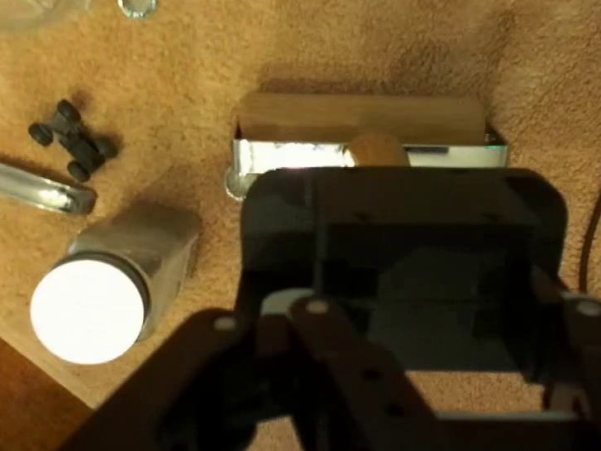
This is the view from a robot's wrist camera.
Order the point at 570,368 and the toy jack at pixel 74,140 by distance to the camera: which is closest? the point at 570,368
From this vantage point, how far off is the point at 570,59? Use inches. 12.1 in
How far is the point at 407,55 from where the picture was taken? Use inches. 12.1 in
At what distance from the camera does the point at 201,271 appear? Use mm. 338 mm
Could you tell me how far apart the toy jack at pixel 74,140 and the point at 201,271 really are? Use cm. 9.6 cm
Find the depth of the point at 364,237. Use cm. 14.5 cm
